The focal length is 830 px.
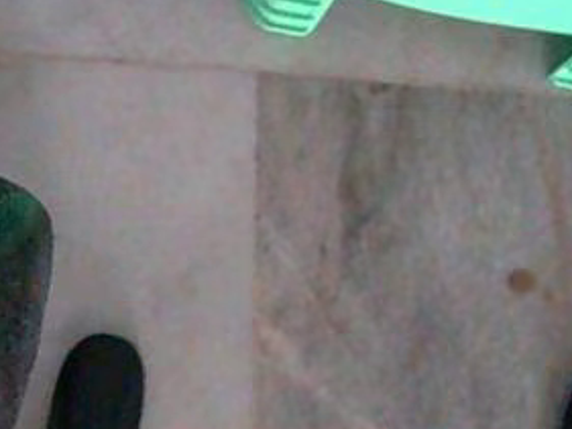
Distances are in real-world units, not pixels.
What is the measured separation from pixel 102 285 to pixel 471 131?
1.127 ft

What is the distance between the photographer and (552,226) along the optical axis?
735 mm

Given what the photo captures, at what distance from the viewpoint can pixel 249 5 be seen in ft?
2.268

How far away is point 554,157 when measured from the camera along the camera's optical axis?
29.13 inches

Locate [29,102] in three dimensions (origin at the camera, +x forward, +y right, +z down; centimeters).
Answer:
(67.7, -21.5, -9.4)

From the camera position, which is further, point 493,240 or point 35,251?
point 493,240

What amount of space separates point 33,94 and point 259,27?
7.89 inches

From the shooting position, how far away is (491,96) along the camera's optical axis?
73.3 centimetres

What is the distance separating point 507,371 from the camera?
2.360ft

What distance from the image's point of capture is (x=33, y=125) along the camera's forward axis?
2.218ft

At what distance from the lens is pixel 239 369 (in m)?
0.686

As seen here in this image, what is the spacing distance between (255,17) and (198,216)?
177 mm

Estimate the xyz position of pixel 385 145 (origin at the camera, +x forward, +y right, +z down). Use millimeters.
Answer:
(717, 86, -60)

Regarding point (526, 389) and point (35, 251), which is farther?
point (526, 389)

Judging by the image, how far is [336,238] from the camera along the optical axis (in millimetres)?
706

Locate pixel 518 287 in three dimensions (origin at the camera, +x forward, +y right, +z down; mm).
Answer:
(728, 200, 63)

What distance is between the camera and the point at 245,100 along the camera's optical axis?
2.300 ft

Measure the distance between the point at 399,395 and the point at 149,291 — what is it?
226mm

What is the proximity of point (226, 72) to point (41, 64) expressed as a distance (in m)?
0.156

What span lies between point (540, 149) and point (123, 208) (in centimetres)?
36.9

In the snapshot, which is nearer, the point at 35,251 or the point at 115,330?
the point at 35,251
